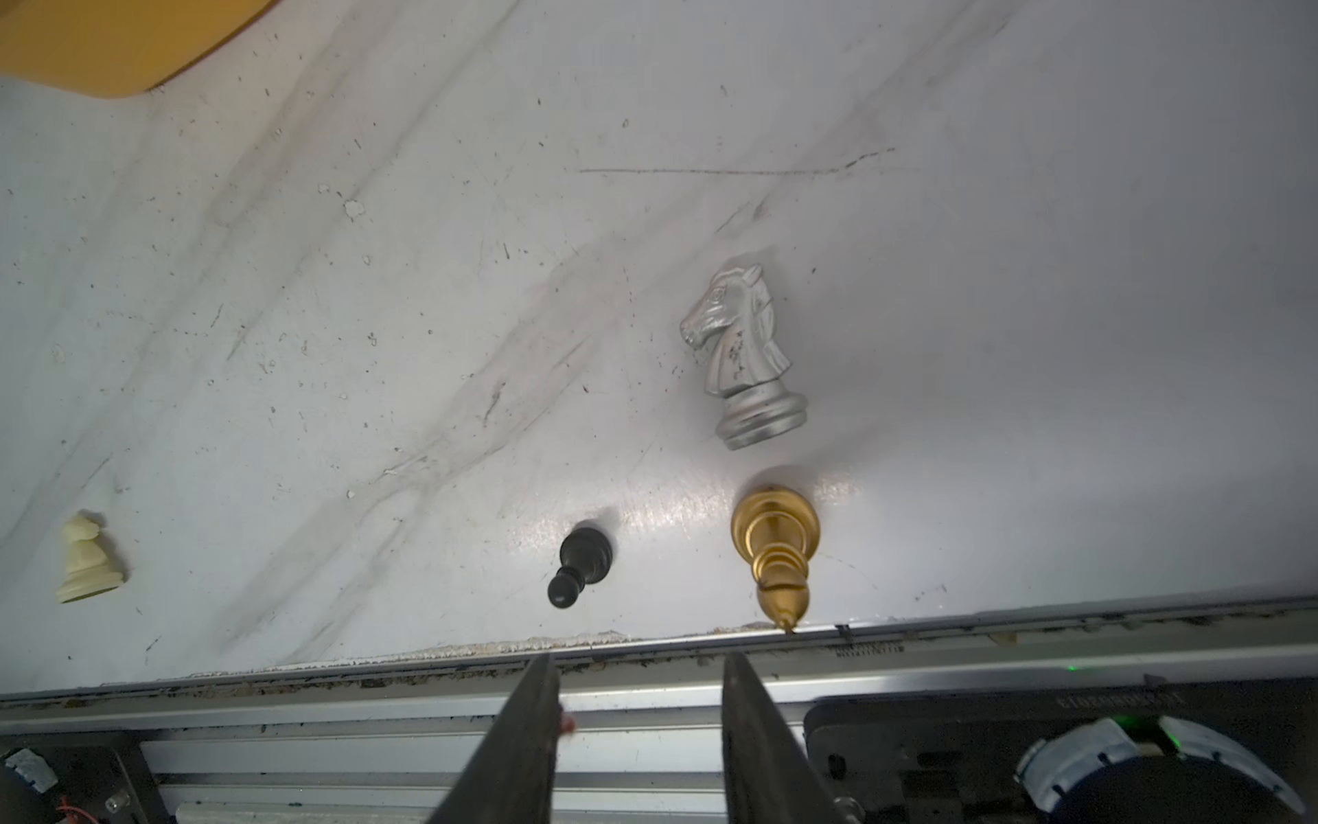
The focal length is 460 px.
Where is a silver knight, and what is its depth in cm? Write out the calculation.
Pixel: (745, 358)
Edge pixels: (713, 276), (767, 438)
Size in the image = sqrt((767 - 713)^2 + (438 - 276)^2) = 171 px
True size ≈ 5.3 cm
Distance from the camera = focal length * true size / size in the image = 460 * 5.3 / 171 = 14.3 cm
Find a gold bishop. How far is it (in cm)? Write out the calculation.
Pixel: (776, 553)
Edge pixels: (757, 490), (808, 604)
Size in the image = sqrt((808 - 757)^2 + (604 - 490)^2) = 125 px
True size ≈ 4.0 cm
Distance from the camera = focal length * true size / size in the image = 460 * 4.0 / 125 = 14.7 cm
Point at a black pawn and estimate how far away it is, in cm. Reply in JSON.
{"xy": [581, 564], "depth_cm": 17.4}
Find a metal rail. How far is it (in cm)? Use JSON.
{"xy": [284, 706], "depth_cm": 25.3}
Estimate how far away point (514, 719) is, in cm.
7.4
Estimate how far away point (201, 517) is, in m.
0.238
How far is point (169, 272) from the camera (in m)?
0.211
